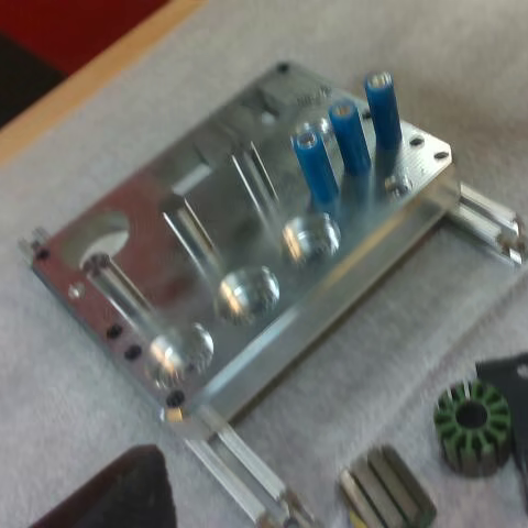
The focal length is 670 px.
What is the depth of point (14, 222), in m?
0.57
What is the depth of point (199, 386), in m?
0.38
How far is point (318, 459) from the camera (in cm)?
39.8
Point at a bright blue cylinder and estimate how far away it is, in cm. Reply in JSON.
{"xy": [309, 147], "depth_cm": 39.8}
